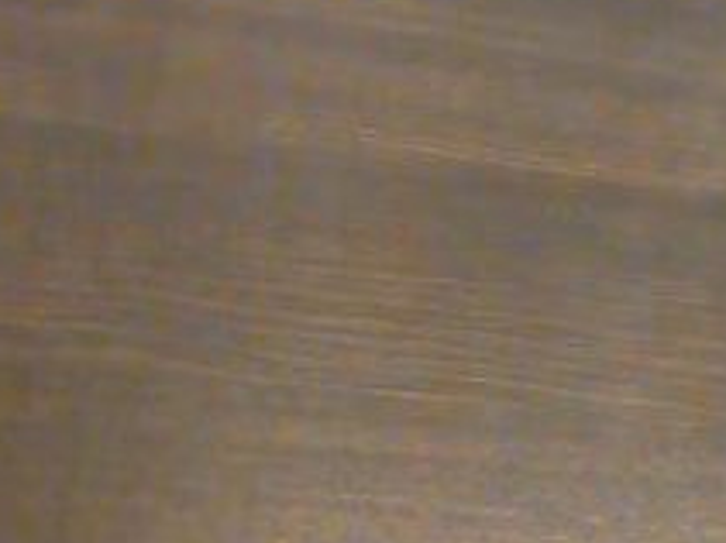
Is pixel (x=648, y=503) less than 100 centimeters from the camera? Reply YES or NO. YES
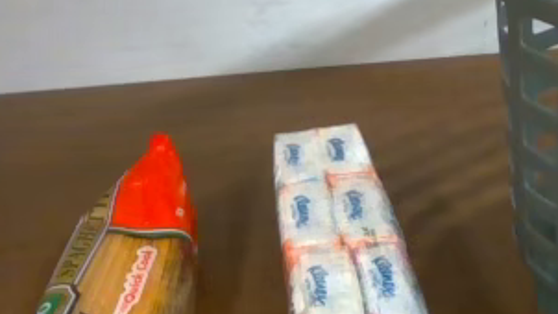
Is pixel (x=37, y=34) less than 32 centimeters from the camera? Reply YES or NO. NO
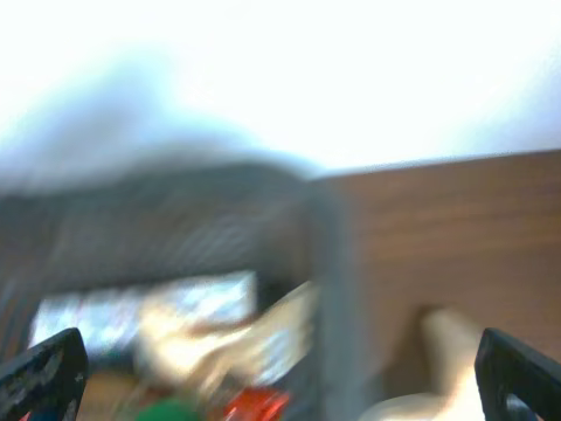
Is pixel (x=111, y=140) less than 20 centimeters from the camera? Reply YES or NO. NO
